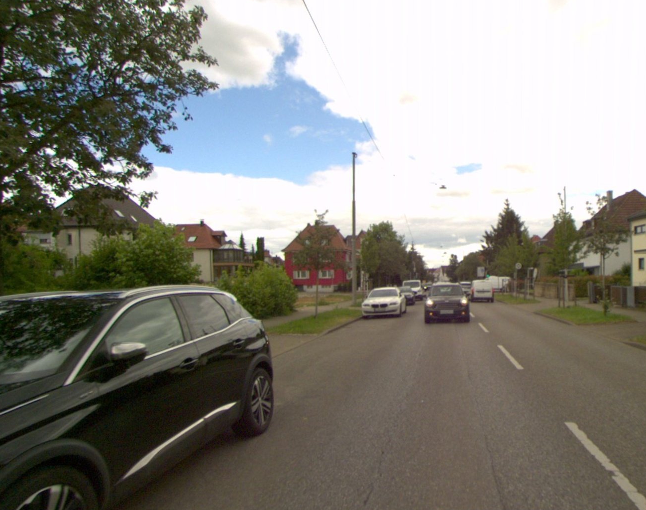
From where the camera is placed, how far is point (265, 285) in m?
22.8

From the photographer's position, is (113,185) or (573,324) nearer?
(113,185)

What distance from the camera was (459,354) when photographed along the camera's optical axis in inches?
382

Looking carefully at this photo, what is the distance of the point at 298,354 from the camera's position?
12.0 metres

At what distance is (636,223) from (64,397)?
140ft

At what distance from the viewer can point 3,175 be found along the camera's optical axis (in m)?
4.95

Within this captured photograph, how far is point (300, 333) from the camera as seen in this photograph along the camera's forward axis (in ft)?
53.0

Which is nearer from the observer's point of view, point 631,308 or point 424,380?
point 424,380

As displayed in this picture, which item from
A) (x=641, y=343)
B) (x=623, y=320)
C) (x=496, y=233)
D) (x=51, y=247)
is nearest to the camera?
(x=51, y=247)

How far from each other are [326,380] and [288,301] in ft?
54.2

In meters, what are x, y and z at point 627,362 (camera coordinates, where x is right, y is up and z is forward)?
(6.27, -2.20, 8.04)

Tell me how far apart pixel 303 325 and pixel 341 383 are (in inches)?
411

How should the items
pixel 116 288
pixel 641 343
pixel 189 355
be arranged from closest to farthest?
pixel 189 355 → pixel 641 343 → pixel 116 288

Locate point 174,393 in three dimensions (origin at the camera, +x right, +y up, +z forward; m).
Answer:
(-1.07, -1.08, 3.82)

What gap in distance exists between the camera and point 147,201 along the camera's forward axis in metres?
6.82

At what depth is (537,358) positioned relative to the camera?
345 inches

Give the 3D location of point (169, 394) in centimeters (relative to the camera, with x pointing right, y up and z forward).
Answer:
(-109, -106, 378)

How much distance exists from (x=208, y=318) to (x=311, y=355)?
7288 millimetres

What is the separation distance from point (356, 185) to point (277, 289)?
11.9m

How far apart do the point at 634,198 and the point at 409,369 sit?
4820 cm

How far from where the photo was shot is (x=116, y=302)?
57.9ft

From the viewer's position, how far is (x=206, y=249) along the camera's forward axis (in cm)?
8744

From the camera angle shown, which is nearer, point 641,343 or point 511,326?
point 641,343
